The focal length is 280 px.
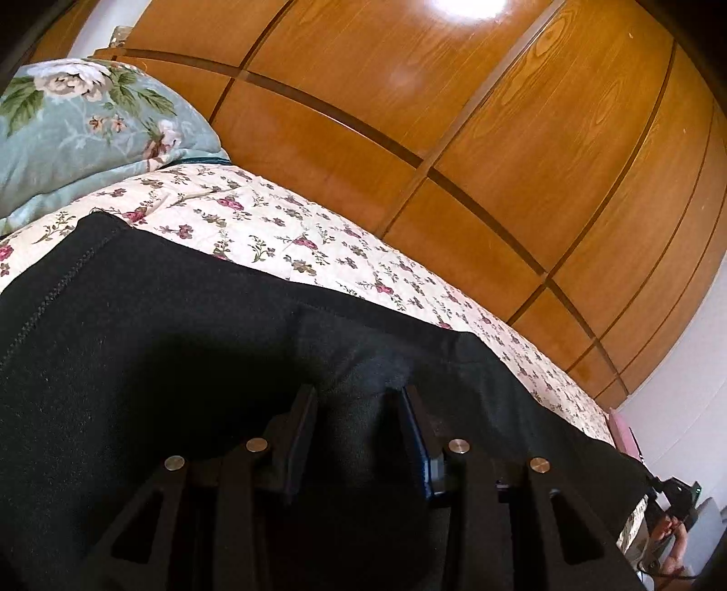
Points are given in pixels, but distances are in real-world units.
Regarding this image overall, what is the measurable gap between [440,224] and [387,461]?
0.45 m

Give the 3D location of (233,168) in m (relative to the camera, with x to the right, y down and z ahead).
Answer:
(-0.175, -0.209, 0.328)

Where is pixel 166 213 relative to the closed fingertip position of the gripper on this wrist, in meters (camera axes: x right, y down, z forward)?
(-0.152, -0.116, 0.043)

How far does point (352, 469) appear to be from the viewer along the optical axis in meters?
0.11

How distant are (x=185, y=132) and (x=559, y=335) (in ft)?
3.01

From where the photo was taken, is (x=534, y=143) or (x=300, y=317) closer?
(x=300, y=317)

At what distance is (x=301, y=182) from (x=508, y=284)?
464 millimetres

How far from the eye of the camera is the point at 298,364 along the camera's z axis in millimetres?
130

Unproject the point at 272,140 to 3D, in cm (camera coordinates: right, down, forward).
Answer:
(-14.1, -29.3, 38.5)

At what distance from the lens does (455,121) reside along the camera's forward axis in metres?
0.36

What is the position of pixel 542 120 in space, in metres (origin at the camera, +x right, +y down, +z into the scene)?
(0.344, -0.363, 0.334)

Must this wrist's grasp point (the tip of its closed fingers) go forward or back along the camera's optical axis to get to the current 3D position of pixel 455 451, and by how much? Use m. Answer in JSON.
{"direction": "back", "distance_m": 0.057}

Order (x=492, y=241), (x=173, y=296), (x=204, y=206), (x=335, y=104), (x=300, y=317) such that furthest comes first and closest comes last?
(x=492, y=241), (x=335, y=104), (x=204, y=206), (x=300, y=317), (x=173, y=296)

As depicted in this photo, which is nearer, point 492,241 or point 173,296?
point 173,296

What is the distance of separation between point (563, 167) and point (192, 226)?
617mm

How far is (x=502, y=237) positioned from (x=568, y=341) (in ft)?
1.38

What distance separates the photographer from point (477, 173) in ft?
1.36

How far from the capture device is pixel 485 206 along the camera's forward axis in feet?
1.48

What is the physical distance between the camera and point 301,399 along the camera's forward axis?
102 millimetres

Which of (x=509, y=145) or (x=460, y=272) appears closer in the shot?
(x=509, y=145)

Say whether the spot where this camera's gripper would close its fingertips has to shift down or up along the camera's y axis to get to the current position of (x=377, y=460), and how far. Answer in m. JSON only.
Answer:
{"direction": "down", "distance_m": 0.031}

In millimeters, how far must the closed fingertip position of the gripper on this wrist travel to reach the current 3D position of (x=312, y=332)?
39

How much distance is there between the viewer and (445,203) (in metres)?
0.45

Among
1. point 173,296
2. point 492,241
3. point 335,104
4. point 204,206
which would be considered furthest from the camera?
point 492,241

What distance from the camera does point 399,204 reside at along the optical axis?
1.496ft

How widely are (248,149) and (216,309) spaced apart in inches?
16.00

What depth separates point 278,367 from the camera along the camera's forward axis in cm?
12.4
